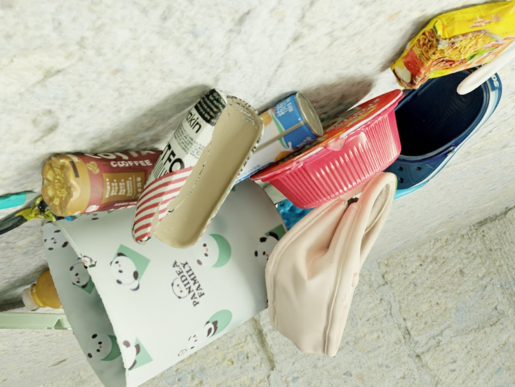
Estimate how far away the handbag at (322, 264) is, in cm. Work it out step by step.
Edges: (379, 173), (312, 353)
True span ≈ 23.4 cm
Span in pixels = sqrt((379 - 312)^2 + (353 - 173)^2) = 192 px
Focal length ≈ 640 px
Distance = focal length * true span / span in pixels = 640 * 23.4 / 192 = 78.0 cm
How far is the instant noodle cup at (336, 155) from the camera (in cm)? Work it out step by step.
Edges: (264, 181), (401, 90)
True span ≈ 18.7 cm
Span in pixels = sqrt((401 - 264)^2 + (181 - 90)^2) = 164 px
Distance = focal length * true span / span in pixels = 640 * 18.7 / 164 = 73.0 cm
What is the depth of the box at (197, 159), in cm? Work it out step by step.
Edges: (230, 95), (144, 243)
True span ≈ 16.3 cm
Span in pixels = sqrt((230 - 144)^2 + (243 - 95)^2) = 171 px
Distance = focal length * true span / span in pixels = 640 * 16.3 / 171 = 61.0 cm
